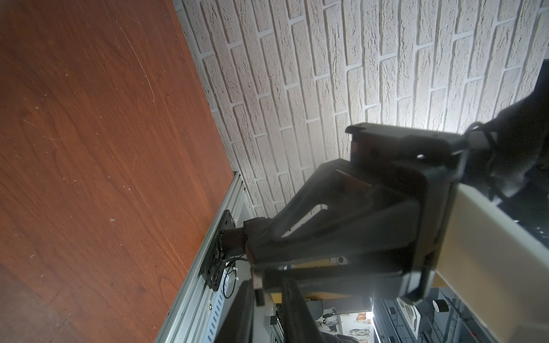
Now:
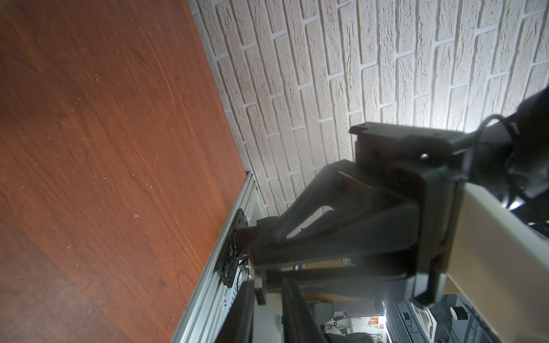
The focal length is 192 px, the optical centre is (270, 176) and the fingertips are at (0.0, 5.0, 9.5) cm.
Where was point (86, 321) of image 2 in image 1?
[53, 336]
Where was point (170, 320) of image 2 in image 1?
[151, 329]
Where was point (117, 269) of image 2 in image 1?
[89, 278]
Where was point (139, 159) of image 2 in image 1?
[116, 160]
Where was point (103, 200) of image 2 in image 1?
[73, 204]
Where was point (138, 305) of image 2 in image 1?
[114, 315]
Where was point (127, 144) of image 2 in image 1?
[102, 144]
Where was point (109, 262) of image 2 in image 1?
[80, 270]
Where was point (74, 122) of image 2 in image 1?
[39, 120]
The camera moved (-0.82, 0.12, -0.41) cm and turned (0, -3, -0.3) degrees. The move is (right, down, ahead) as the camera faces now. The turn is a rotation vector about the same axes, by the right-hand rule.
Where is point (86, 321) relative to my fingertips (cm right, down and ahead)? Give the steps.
Same point in image 1: (53, 336)
Lens distortion: small, but non-square pixels can throw off triangulation
Estimated depth ≈ 18.2 cm
Right of the camera ≈ -17.5 cm
Down from the camera ≈ 12.9 cm
Offset = (right, down, depth) - fingertips = (-17.5, 12.9, 18.2) - (0.0, 5.0, 9.5) = (-17.5, 7.9, 8.7) cm
Between the fingers? no
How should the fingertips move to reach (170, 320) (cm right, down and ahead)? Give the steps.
Same point in image 1: (151, 329)
Lens distortion: small
With the camera's turn undone = (151, 329) rotated by (0, 3, 0.3) degrees = (164, 324)
Disparity in x = 164 - 170 = -6 px, too small to triangulate
Estimated depth ≈ 27.3 cm
Right of the camera ≈ -14.1 cm
Down from the camera ≈ 19.2 cm
Offset = (right, down, depth) - fingertips = (-14.1, 19.2, 27.3) - (0.0, 5.0, 9.5) = (-14.1, 14.2, 17.8) cm
Between the fingers? no
